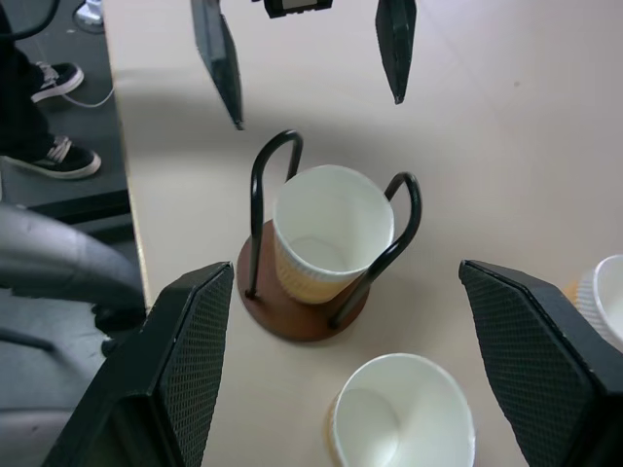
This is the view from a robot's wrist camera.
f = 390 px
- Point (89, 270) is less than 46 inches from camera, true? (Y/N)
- Y
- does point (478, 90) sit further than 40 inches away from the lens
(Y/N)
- N
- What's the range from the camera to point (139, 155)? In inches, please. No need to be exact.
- about 13 inches
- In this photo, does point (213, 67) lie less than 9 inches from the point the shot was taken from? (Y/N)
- Y
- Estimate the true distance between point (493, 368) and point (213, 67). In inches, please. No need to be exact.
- about 6 inches
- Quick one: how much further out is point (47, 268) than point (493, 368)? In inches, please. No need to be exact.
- about 14 inches
